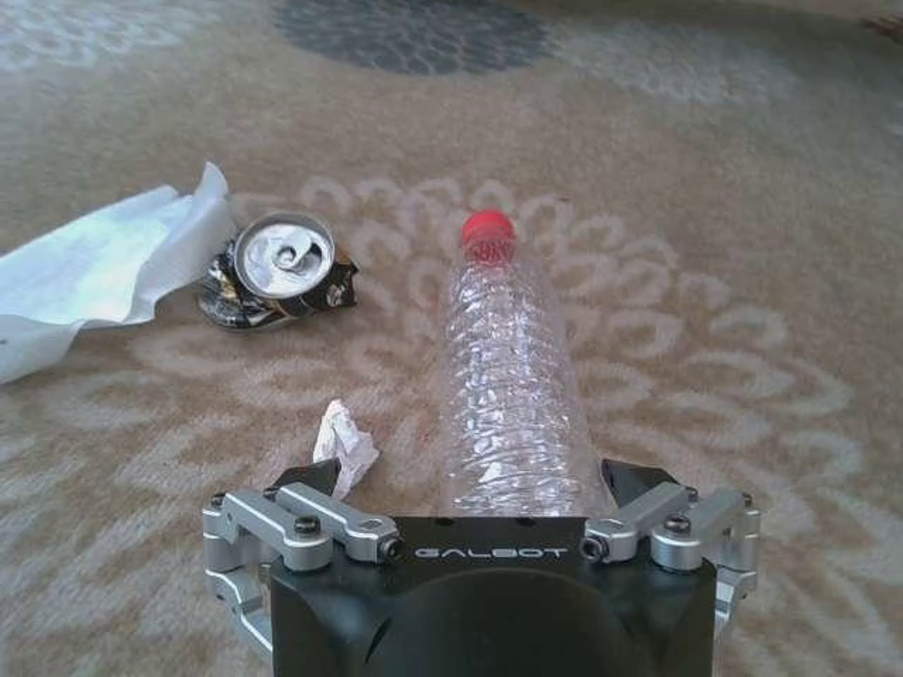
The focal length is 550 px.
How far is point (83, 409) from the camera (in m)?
0.261
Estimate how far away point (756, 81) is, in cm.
68.4
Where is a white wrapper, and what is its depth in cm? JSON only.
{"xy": [100, 268], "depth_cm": 31.9}
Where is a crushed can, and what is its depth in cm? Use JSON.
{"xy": [277, 268], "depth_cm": 29.2}
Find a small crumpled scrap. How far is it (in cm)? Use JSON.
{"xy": [343, 447], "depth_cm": 24.0}
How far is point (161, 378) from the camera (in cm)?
27.9
